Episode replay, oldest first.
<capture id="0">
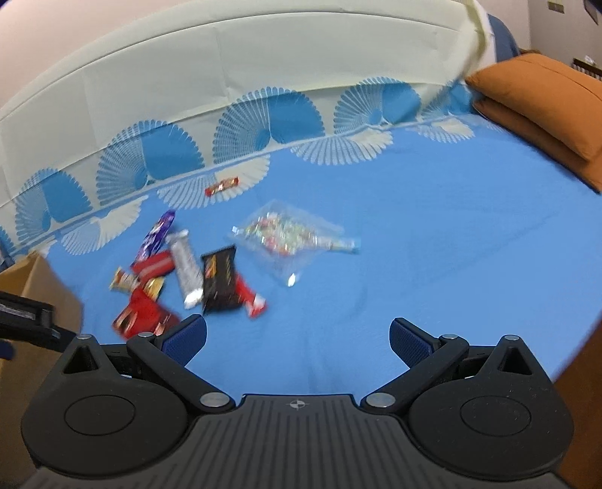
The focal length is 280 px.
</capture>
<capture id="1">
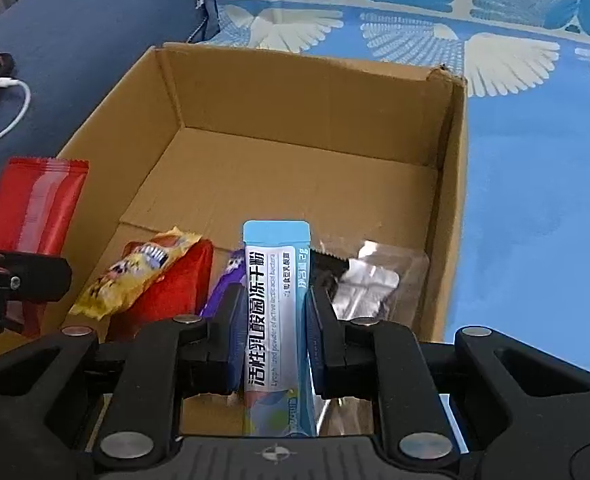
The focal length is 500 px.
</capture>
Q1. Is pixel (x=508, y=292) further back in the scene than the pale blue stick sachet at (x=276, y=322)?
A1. Yes

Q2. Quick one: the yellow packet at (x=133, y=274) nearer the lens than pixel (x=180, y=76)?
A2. Yes

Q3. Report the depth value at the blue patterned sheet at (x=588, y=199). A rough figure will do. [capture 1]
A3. ~17 in

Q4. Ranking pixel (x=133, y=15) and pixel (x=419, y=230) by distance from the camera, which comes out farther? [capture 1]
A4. Pixel (x=133, y=15)

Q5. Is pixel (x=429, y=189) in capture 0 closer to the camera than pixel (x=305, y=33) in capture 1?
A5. Yes

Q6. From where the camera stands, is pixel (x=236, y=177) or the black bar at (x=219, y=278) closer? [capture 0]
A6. The black bar at (x=219, y=278)

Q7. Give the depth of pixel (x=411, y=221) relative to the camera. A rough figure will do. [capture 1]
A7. ~16 in

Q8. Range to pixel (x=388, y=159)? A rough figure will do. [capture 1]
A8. ~18 in

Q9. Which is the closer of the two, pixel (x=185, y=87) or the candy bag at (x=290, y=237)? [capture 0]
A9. The candy bag at (x=290, y=237)

